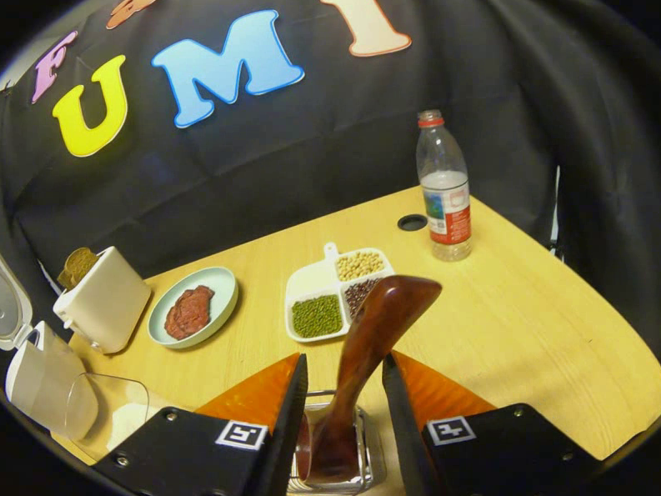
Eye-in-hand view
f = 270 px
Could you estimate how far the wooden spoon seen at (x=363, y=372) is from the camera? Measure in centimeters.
11.6
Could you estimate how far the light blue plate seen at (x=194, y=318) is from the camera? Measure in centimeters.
39.5
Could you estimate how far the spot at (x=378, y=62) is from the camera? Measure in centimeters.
50.9
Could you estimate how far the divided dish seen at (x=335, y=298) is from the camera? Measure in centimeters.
36.2
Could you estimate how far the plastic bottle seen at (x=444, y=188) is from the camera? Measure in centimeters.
29.0
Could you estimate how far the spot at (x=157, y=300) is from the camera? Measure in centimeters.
52.9
